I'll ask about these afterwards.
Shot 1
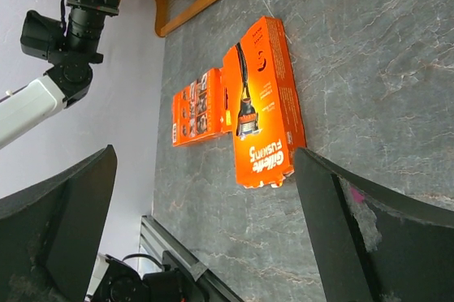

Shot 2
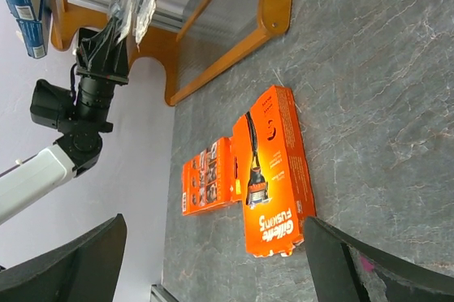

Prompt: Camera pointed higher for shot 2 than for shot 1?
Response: Yes

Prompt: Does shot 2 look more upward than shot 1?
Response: Yes

